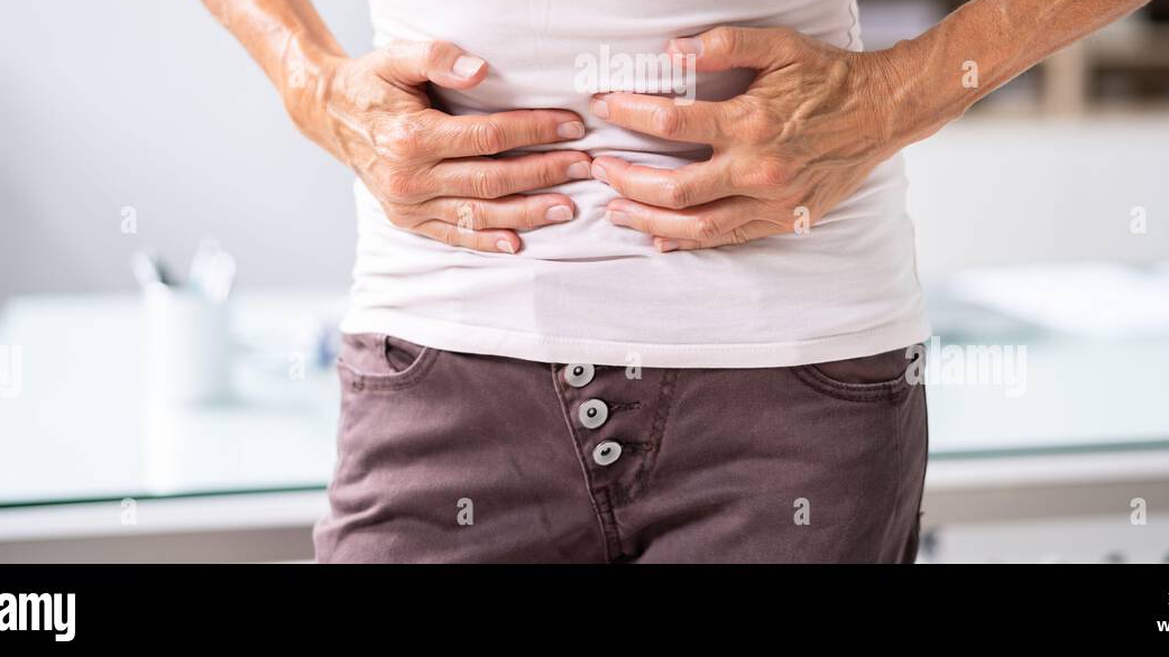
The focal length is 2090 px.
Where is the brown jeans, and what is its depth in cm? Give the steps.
Location: (622, 459)
Endpoints: (338, 459), (924, 463)
Apparent size = √((924 − 338)² + (463 − 459)²) = 586 px
True size ≈ 34.1 cm
Distance from the camera = focal length × true size ÷ apparent size = 2090 × 34.1 ÷ 586 = 121.6 cm
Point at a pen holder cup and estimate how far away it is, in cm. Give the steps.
Location: (184, 348)
Endpoints: (173, 288), (196, 405)
Apparent size = √((196 − 173)² + (405 − 288)²) = 119 px
True size ≈ 10.3 cm
Distance from the camera = focal length × true size ÷ apparent size = 2090 × 10.3 ÷ 119 = 180.9 cm
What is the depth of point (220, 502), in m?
1.531
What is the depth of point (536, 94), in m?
1.242
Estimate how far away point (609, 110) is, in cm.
121.4
